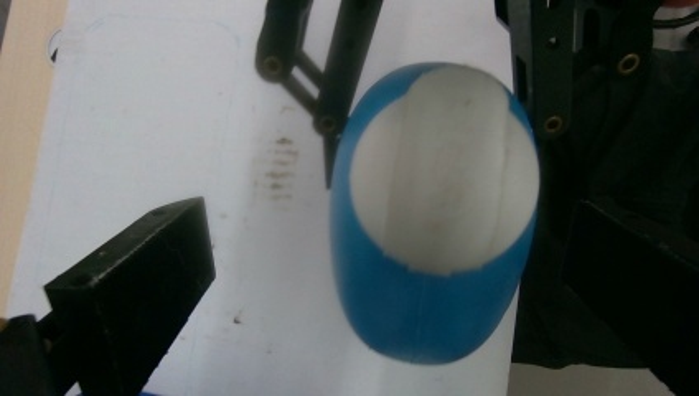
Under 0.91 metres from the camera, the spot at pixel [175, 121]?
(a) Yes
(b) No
a
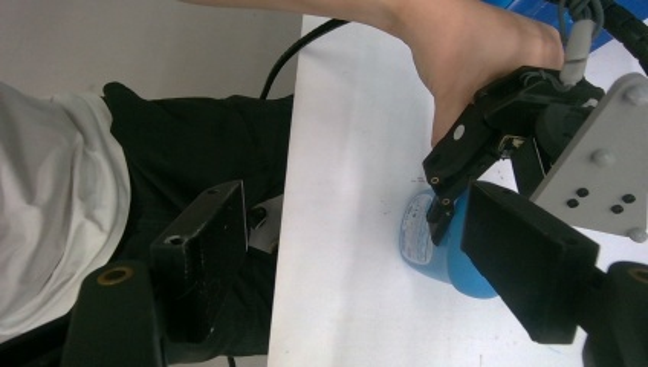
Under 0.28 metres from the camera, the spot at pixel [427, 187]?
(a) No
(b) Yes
a
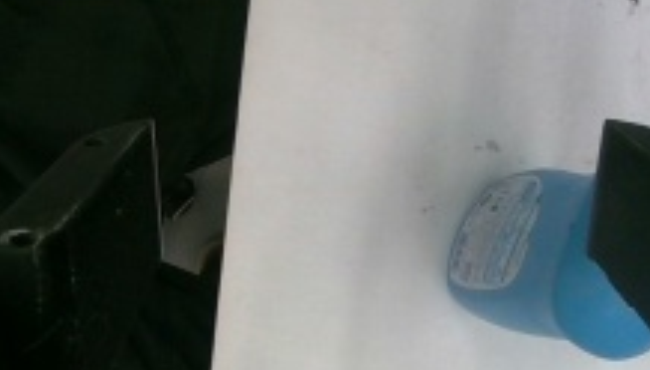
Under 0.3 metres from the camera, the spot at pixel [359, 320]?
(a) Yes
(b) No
b
